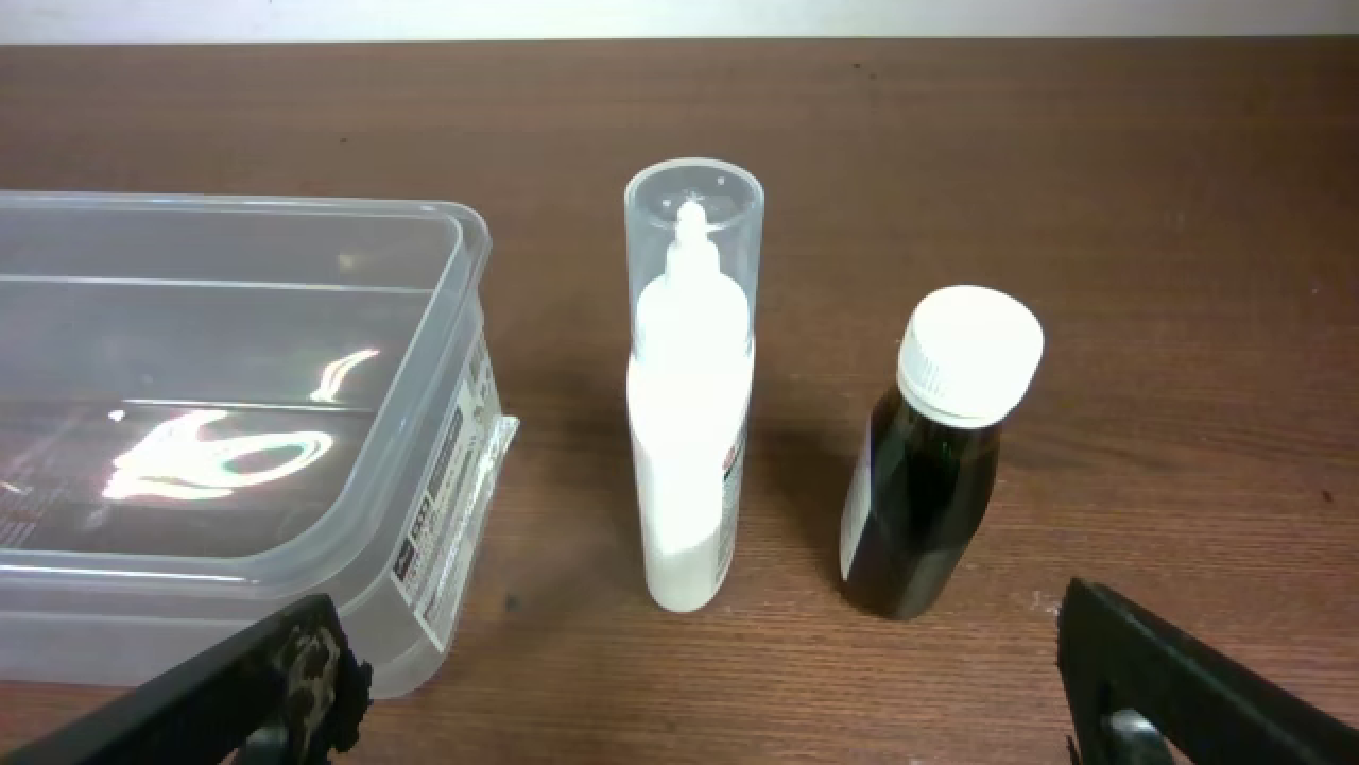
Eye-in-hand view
the dark green bottle, width
I need it in millimeters. Answer: 34 mm
Which has more distance from the camera: the dark green bottle or the container at pixel (x=257, y=432)? Answer: the container
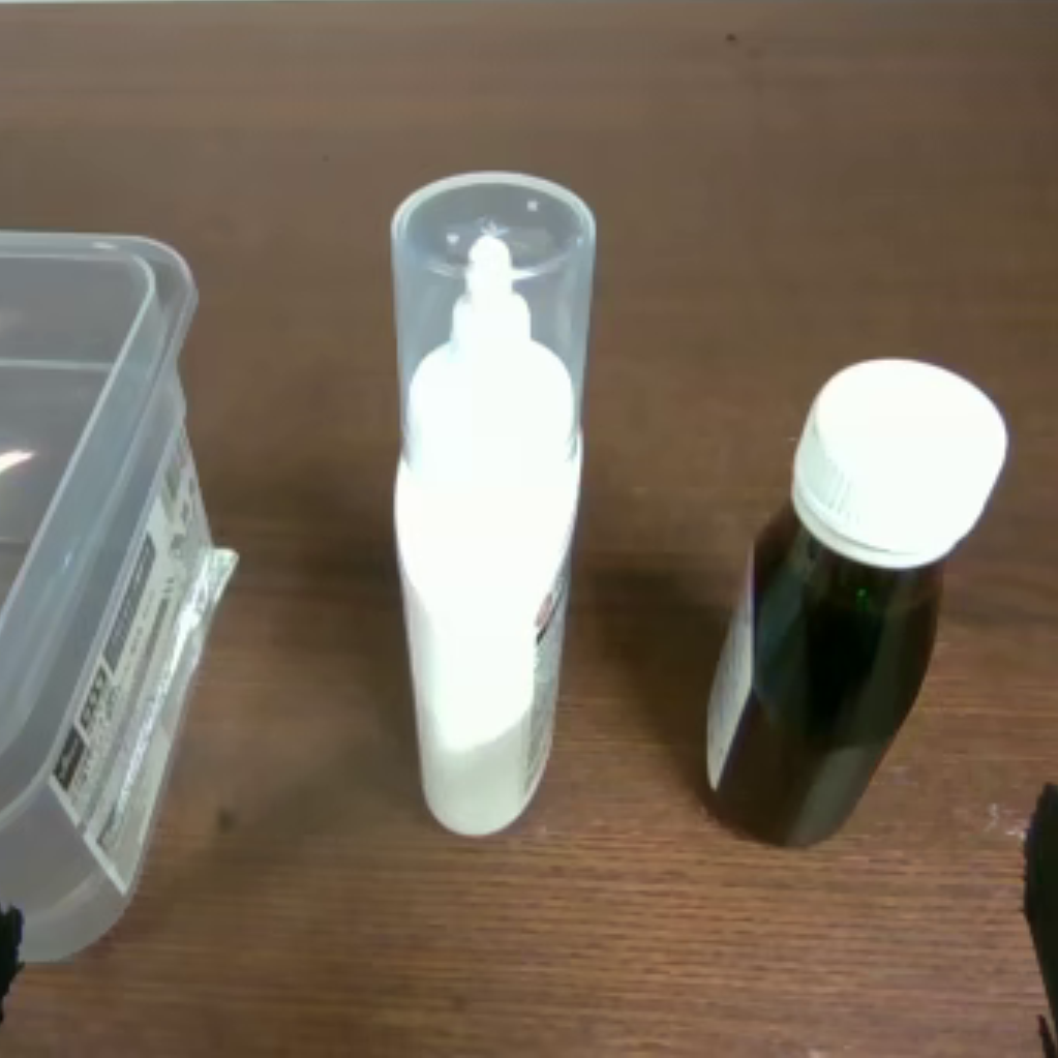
the container at pixel (x=488, y=231), width
I need it in millimeters. Answer: 29 mm
